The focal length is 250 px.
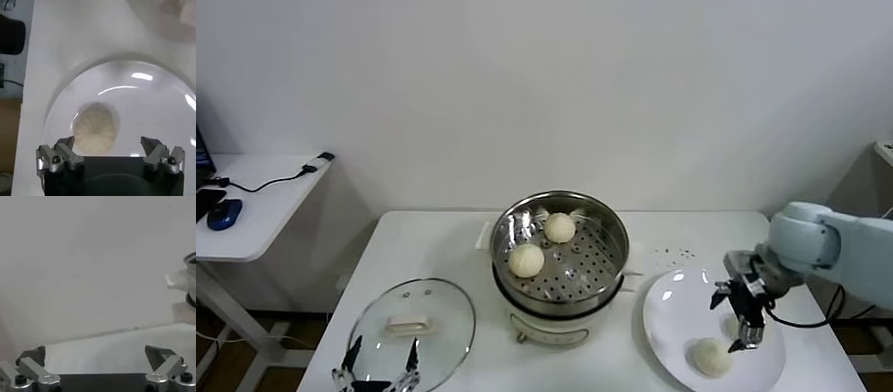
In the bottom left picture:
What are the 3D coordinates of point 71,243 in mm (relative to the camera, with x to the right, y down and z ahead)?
(-77, -141, 693)

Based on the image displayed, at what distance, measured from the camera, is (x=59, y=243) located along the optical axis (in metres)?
0.694

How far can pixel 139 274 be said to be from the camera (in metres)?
0.709

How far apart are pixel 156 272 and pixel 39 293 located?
340mm

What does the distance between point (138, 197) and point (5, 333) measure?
0.554 meters

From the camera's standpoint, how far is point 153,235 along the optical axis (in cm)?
68.3

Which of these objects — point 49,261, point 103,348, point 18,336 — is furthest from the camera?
point 18,336

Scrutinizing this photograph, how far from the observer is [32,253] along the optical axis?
0.702 metres

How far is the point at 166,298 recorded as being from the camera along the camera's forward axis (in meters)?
0.723

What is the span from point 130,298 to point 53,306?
0.741 ft

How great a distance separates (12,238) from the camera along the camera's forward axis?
0.694 m

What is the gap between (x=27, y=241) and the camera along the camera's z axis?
694 millimetres

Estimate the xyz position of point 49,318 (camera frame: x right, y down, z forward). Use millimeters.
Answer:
(-149, 74, 744)

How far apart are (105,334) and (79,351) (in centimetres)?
11.2

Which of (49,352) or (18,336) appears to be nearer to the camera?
(49,352)

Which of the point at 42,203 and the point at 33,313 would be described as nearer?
the point at 42,203

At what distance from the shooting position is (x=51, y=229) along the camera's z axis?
0.686 meters

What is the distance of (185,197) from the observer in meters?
0.660

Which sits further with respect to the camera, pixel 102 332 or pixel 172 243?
pixel 102 332

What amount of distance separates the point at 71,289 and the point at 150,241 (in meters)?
0.255

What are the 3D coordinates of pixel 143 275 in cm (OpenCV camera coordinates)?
(12.7, -5.2, 70.9)

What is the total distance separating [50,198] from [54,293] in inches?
10.40

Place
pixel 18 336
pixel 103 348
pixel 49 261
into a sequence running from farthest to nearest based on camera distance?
pixel 18 336, pixel 49 261, pixel 103 348
